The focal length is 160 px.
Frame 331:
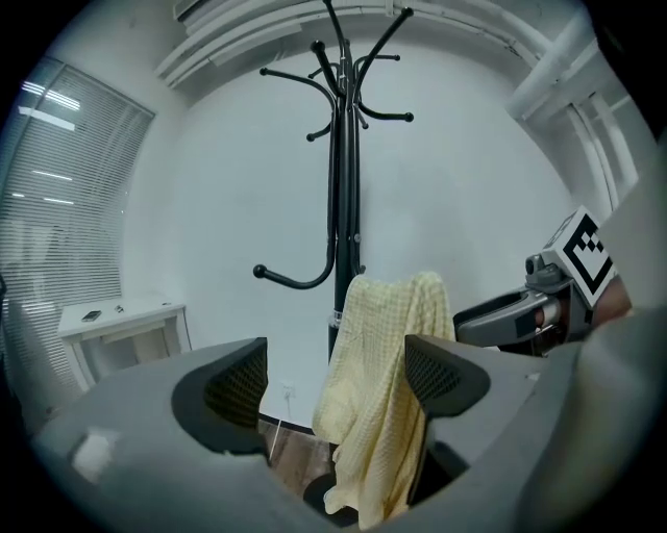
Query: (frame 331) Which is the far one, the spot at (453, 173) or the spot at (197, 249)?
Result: The spot at (197, 249).
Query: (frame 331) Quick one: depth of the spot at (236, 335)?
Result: 28.0 in.
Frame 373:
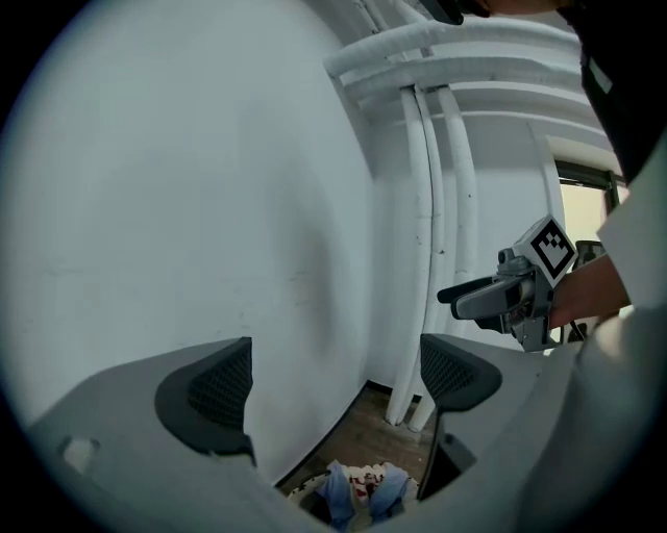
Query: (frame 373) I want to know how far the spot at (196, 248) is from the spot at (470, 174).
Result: 35.7 in.
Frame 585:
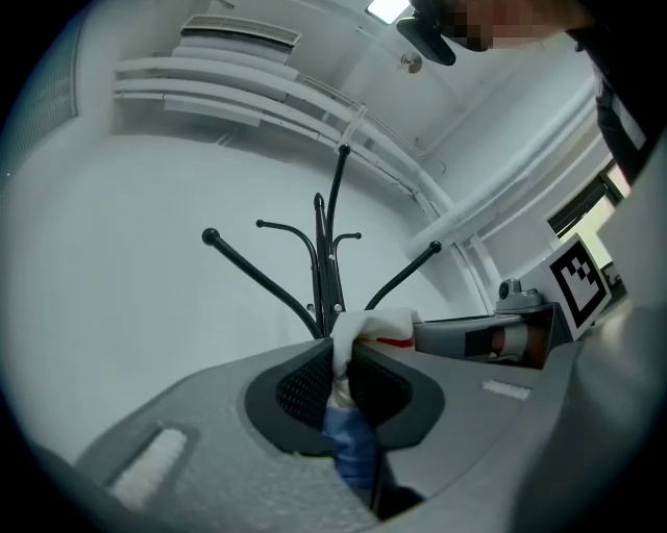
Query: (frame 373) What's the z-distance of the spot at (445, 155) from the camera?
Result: 24.4 in.
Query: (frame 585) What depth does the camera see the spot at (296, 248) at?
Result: 29.5 in.
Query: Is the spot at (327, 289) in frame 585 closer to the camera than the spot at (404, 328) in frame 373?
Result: Yep.
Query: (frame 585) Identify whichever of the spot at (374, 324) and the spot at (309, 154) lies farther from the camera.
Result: The spot at (309, 154).
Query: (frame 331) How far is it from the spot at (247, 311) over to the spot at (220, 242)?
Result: 15.5 in.
